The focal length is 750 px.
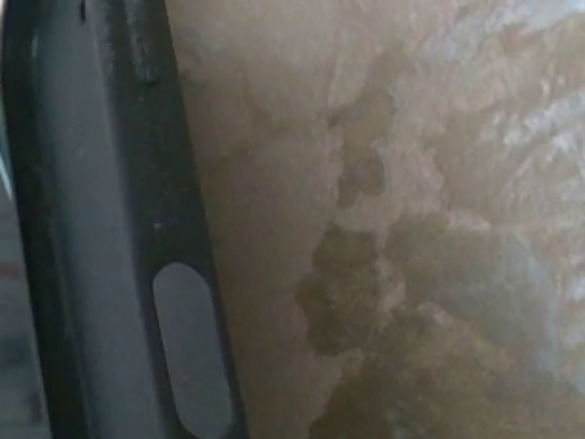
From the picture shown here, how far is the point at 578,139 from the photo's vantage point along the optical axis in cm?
9.7

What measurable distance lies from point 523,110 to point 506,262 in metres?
0.02

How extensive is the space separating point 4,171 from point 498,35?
10.4 centimetres

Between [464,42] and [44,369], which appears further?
[44,369]

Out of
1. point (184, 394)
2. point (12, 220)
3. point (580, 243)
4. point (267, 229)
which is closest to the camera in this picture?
point (184, 394)

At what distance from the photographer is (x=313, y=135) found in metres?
0.12

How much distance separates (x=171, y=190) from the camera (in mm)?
82

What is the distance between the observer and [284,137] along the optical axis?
12.3cm

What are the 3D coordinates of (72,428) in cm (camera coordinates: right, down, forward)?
(-3.9, 3.8, 12.7)

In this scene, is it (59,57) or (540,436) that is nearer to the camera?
(540,436)

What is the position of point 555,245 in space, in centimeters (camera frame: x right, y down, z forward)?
(3.2, 0.3, 9.8)

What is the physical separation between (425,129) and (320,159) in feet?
0.06

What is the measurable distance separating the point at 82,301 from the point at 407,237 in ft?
0.19

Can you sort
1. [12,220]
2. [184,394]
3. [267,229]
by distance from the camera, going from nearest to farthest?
[184,394] < [267,229] < [12,220]

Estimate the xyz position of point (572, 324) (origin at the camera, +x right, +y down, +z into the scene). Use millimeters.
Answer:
(34, 13, 96)

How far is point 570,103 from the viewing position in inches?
3.84

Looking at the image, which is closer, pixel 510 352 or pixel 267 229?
pixel 510 352

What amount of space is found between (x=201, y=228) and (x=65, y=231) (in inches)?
2.60

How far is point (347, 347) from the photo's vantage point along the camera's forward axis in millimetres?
115

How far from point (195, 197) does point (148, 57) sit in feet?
0.06

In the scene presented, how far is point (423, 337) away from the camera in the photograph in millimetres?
108

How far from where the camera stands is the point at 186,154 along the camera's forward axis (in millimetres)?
85

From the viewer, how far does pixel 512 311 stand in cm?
10.1
